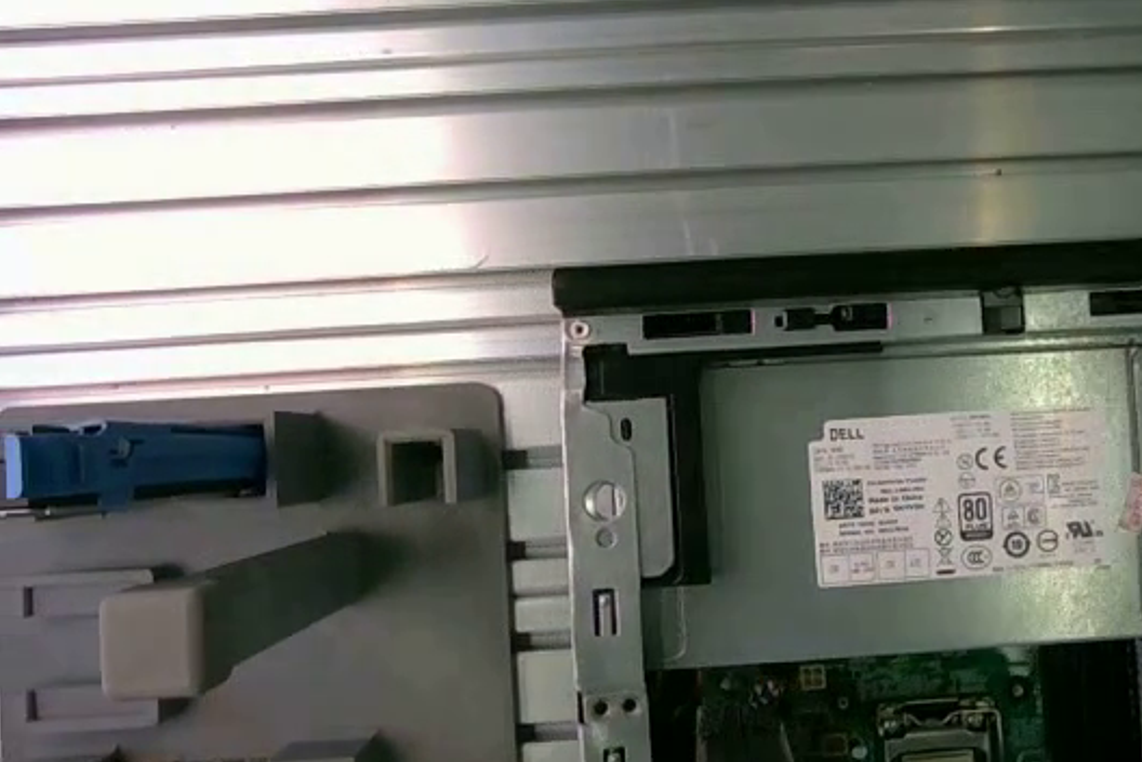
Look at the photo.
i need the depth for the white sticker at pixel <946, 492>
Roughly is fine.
9 in.
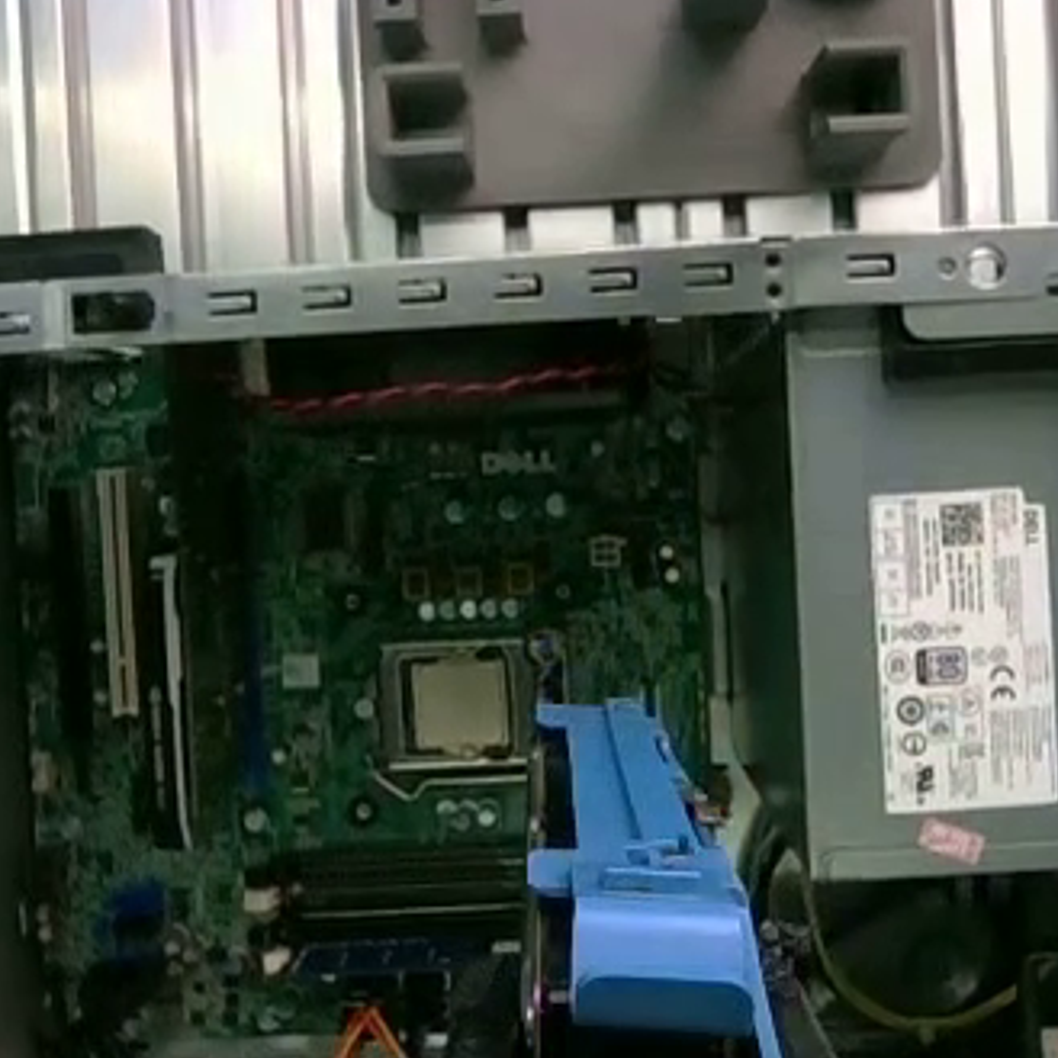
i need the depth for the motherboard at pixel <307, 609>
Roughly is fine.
18 in.
